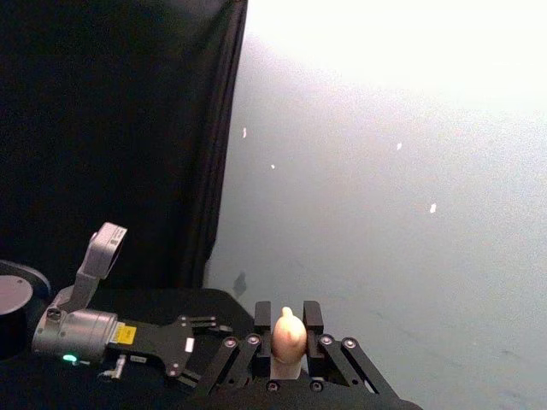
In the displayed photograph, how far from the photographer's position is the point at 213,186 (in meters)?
1.050

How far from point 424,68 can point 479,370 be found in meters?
0.416

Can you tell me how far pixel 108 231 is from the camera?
33.1cm

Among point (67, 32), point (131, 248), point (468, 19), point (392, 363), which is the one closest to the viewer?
point (468, 19)

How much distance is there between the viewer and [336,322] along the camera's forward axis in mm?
602

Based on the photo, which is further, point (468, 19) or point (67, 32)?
point (67, 32)

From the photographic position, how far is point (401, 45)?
539 millimetres

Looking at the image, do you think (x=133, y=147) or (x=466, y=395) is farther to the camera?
(x=133, y=147)

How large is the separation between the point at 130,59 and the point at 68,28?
14.5 centimetres

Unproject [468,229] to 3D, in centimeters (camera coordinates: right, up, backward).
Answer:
(25.1, -3.1, -42.6)

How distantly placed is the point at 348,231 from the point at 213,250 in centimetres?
58.6

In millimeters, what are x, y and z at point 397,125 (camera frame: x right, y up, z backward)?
(199, 126, -533)

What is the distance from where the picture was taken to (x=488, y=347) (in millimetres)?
394

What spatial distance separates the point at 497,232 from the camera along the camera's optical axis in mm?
398

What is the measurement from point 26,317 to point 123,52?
2.393 ft

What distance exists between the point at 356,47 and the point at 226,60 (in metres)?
0.511

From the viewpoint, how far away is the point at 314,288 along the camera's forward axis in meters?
0.660

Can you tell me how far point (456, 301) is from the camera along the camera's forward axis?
42.9cm

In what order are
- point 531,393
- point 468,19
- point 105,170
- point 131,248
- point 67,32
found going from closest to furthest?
point 531,393, point 468,19, point 67,32, point 105,170, point 131,248

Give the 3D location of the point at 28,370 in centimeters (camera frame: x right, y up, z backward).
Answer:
(-36.6, -24.9, -50.3)

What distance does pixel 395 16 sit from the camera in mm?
554

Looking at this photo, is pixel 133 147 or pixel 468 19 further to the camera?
pixel 133 147

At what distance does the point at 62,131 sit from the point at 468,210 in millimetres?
885
